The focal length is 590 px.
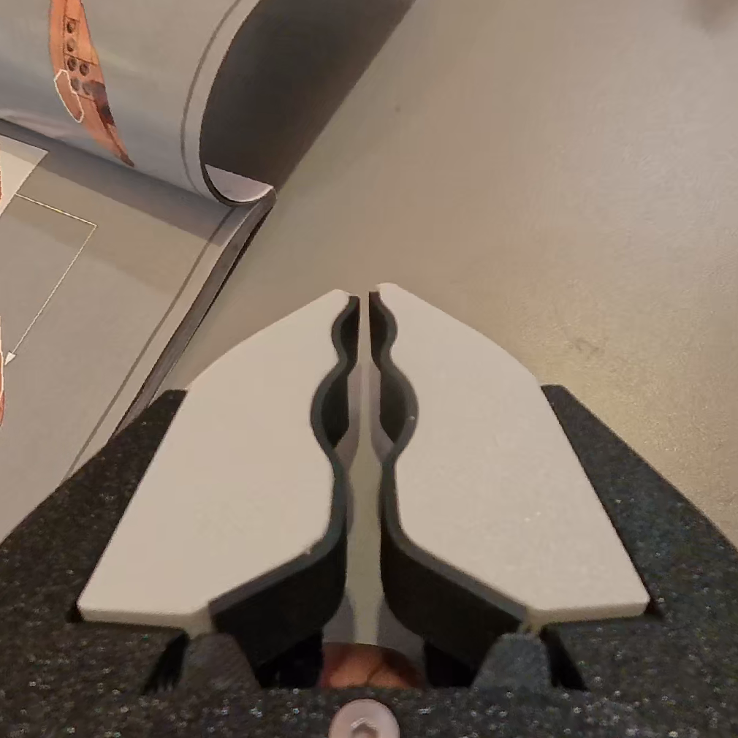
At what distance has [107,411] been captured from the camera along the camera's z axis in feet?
0.56

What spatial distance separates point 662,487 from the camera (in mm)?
79

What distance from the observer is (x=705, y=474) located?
0.473 ft

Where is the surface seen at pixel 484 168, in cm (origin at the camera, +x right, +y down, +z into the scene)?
(3.8, -6.5, 18.6)

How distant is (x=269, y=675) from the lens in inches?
5.64

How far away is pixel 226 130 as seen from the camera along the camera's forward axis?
0.21 m

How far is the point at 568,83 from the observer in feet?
0.63

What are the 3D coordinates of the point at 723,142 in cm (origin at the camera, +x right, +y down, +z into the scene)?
(10.8, -6.9, 17.5)

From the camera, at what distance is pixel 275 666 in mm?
144

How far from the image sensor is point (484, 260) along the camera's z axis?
17.4cm

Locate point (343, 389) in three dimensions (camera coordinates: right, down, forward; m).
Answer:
(-0.004, 0.003, 0.103)

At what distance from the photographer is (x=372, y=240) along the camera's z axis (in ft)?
0.60
